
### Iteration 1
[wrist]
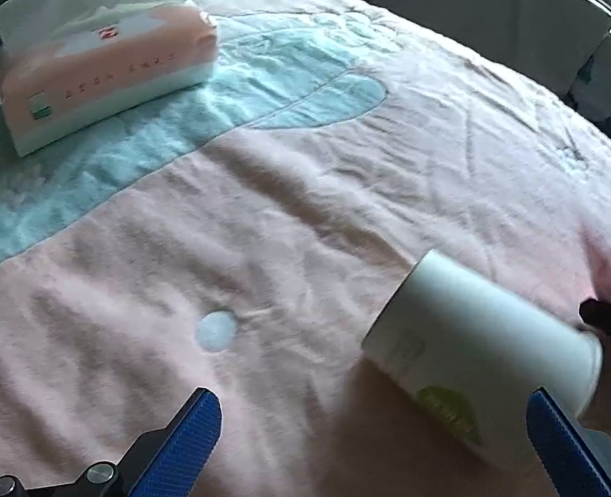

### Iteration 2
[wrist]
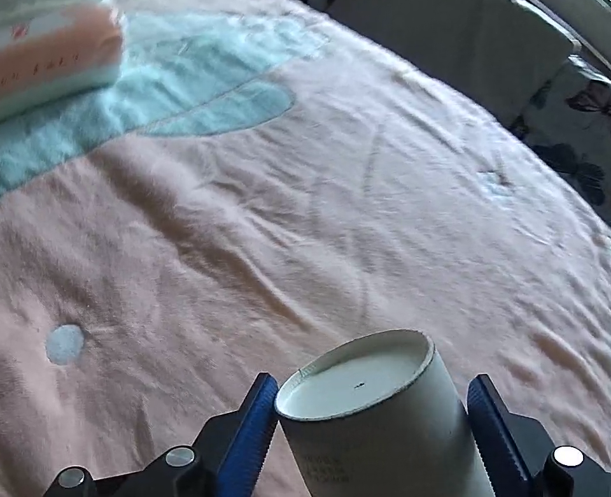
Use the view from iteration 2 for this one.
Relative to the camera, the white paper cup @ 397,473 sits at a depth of 84 millimeters.
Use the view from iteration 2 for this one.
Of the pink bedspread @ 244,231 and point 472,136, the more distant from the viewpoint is point 472,136.
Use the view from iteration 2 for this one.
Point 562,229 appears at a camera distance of 345 millimeters.
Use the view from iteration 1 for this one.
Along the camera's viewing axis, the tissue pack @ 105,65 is 208 millimeters out.
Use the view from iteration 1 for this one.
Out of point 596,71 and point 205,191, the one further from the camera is point 596,71.
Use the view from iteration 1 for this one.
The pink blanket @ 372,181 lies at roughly 241 millimeters from the camera.
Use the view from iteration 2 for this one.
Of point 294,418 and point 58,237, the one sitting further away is point 58,237.
